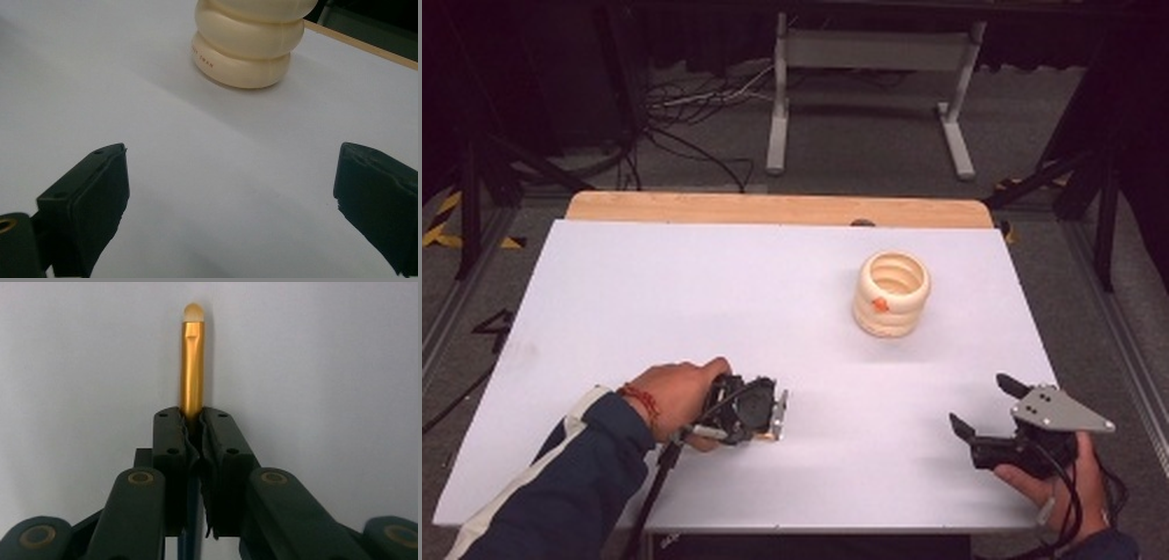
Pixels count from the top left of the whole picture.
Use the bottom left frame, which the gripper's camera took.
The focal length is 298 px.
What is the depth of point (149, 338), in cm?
10.1
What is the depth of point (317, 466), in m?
0.10
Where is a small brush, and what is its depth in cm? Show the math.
Pixel: (193, 357)
Edge pixels: (191, 421), (193, 304)
Size in pixels = √((193 - 191)² + (421 - 304)²) = 117 px
True size ≈ 3.8 cm
Depth = focal length · true size / size in pixels = 298 · 3.8 / 117 = 9.7 cm
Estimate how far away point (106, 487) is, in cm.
11.8
